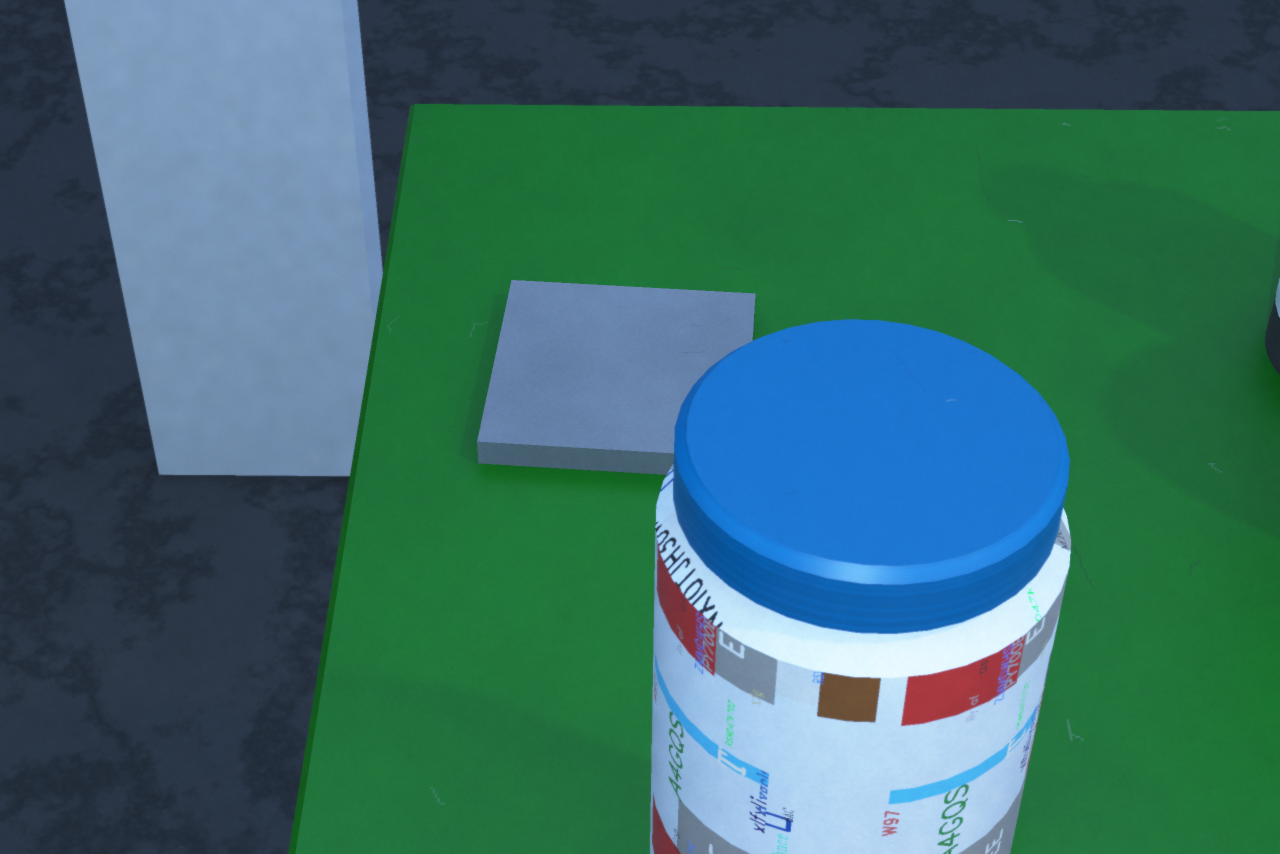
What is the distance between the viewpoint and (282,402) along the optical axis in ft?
5.687

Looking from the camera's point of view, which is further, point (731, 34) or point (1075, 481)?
point (731, 34)

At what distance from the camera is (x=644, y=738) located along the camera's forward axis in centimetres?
48.4

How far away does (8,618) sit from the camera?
1664 millimetres

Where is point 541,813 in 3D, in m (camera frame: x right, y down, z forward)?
(-0.022, 0.088, 0.467)

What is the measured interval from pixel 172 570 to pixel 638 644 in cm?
126.3

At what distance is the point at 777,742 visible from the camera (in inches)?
13.28

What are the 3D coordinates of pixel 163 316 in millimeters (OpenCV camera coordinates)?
(-389, -90, 1673)

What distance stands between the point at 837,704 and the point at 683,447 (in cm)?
4.8

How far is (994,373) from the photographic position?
34.7 cm

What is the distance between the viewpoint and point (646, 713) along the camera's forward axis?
489 mm

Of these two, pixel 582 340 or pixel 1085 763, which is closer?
pixel 1085 763

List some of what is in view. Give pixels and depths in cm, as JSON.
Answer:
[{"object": "jar", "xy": [854, 596], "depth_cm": 31.4}]

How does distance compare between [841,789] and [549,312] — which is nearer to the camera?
[841,789]

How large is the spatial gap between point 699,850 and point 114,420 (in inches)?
61.31

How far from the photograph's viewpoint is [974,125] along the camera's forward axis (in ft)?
2.242

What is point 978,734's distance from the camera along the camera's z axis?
0.339 metres

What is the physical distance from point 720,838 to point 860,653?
59 millimetres
